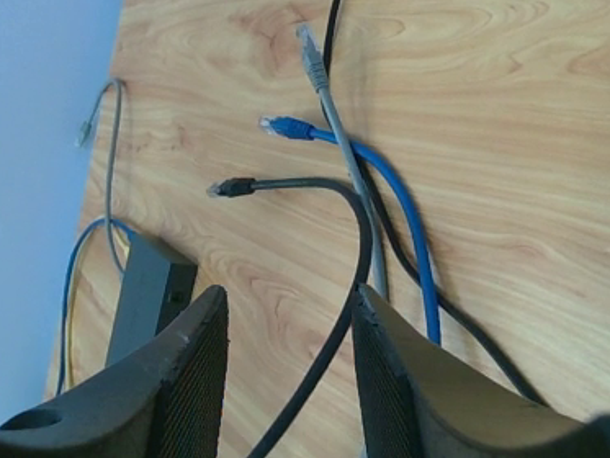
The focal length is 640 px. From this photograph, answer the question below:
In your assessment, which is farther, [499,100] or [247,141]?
[247,141]

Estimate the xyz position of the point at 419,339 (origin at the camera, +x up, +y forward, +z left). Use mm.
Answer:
(-19, 109, -20)

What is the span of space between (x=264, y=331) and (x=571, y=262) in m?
0.232

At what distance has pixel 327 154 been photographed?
40.2cm

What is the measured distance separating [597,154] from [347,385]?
18.2 centimetres

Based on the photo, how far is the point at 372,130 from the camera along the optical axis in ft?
1.211

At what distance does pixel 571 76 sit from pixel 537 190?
5.0cm

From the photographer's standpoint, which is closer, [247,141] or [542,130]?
[542,130]

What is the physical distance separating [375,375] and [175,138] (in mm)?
532

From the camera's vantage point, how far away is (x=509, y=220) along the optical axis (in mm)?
283

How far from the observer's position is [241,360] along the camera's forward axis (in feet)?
1.492

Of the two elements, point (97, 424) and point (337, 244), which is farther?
point (337, 244)

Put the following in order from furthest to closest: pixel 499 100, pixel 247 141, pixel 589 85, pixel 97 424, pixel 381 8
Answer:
pixel 247 141 → pixel 381 8 → pixel 499 100 → pixel 589 85 → pixel 97 424

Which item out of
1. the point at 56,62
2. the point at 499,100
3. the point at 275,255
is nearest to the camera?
the point at 499,100

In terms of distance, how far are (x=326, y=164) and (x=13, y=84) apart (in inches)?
23.16

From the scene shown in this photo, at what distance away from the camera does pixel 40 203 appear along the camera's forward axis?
0.863 m

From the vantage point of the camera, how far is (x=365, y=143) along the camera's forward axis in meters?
0.372

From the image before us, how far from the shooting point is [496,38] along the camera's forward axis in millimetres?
302

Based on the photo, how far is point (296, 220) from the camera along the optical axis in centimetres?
42.1

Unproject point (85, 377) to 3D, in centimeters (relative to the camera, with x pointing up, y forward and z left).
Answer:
(-17.1, 73.0, 25.4)

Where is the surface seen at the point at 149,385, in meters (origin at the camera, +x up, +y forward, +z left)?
(-0.022, 0.087, 0.021)

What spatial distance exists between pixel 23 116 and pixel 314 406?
2.099ft

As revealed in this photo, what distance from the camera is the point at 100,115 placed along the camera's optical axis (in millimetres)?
832
